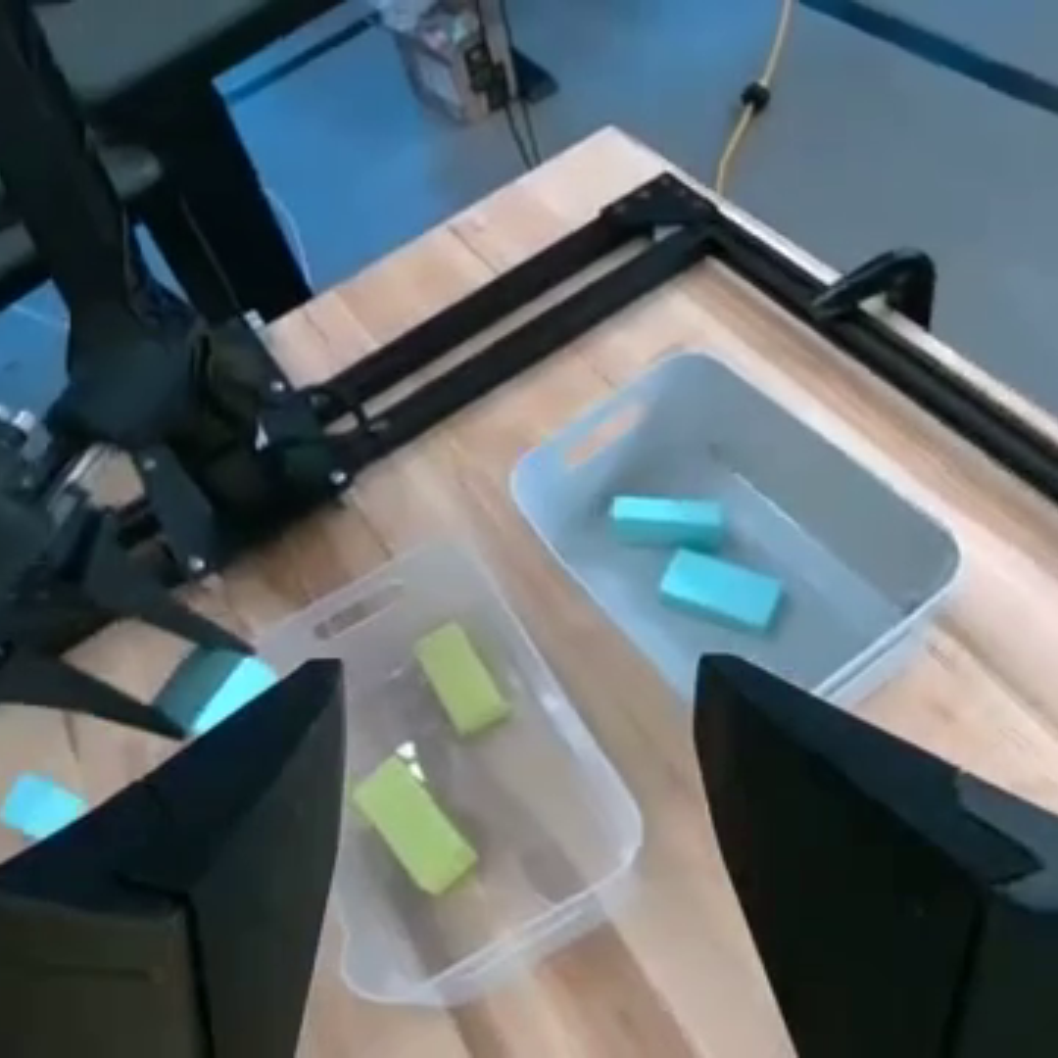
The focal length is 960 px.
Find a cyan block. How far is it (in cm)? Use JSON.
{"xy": [712, 589], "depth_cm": 51.3}
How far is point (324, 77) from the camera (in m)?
2.731
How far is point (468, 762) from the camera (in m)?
0.514
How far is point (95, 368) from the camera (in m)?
0.474
